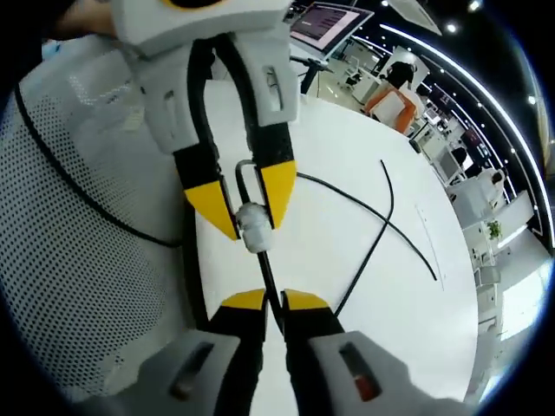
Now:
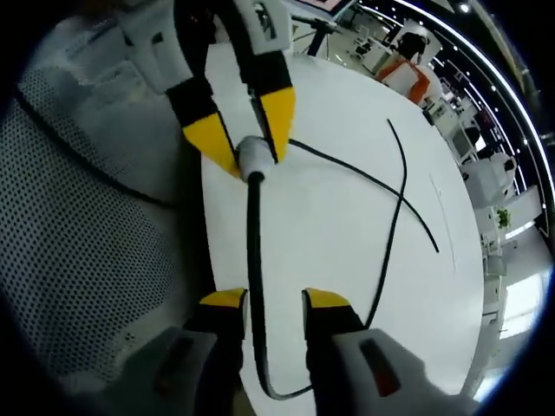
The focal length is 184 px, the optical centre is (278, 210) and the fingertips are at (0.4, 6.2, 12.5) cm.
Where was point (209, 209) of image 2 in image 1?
[202, 251]
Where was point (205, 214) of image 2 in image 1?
[198, 255]
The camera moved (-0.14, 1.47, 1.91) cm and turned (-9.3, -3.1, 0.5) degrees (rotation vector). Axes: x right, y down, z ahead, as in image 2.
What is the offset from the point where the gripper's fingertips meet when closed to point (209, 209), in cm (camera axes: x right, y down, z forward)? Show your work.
Same point in image 1: (202, 251)
Lens distortion: too large to triangulate
Depth by eye ~ 18.6 cm
Right of the camera ~ -7.3 cm
Down from the camera ~ -0.1 cm
From the fingertips = (right, down, depth) - fingertips = (-7.3, -0.1, 18.6) - (0.4, 6.2, 12.5) = (-7.7, -6.3, 6.1) cm
If I closed now, would that point be between the fingertips? no
